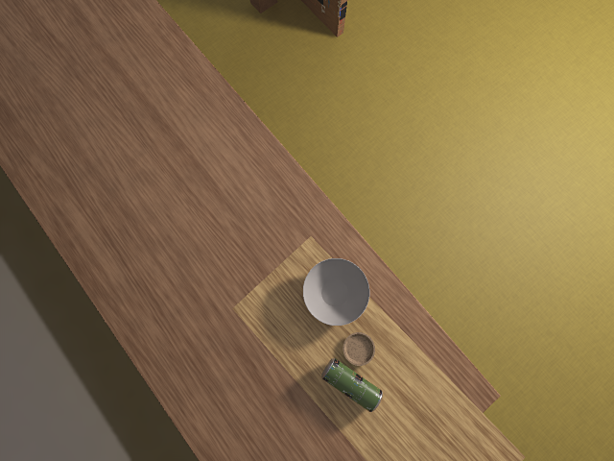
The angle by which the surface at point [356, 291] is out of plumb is 55 deg.
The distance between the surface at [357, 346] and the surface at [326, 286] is 156mm.
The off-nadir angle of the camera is 14 deg.
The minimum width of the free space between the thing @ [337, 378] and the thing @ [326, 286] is 74mm.
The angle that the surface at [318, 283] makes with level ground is 33 deg.
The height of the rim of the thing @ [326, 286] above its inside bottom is 48mm.
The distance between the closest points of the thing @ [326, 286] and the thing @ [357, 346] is 37mm.
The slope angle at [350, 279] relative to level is 34 deg.
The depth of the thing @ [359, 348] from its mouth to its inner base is 9mm.
